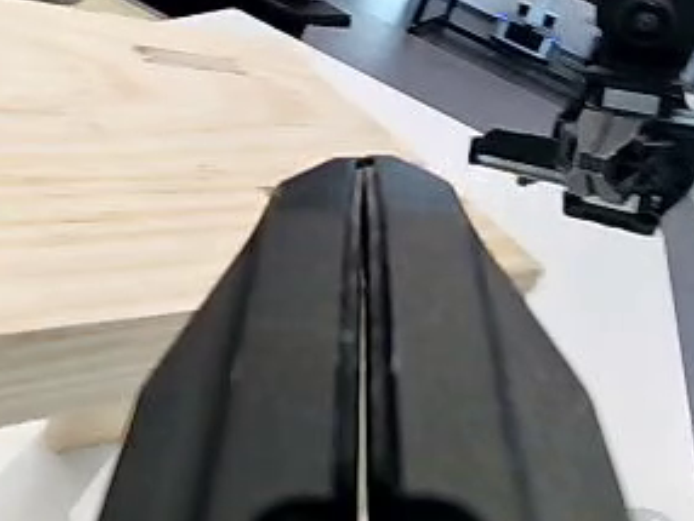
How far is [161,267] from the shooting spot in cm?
16.2

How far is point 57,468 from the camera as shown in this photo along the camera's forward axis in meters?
0.381

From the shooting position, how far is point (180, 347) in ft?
0.222

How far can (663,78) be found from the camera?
14.36 inches

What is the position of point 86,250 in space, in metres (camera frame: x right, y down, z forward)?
(-0.055, -0.003, 0.156)

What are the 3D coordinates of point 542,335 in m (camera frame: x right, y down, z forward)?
(0.017, 0.006, 0.065)

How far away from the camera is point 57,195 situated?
0.168m

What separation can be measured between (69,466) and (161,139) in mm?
236

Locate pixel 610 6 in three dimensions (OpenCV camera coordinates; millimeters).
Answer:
(136, -132, 362)

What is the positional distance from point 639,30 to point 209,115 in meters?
0.240

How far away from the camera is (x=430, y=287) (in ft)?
0.228

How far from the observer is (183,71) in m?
0.254

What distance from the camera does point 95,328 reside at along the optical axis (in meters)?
0.143

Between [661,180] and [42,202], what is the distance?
308 millimetres

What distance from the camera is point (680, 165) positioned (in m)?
0.364
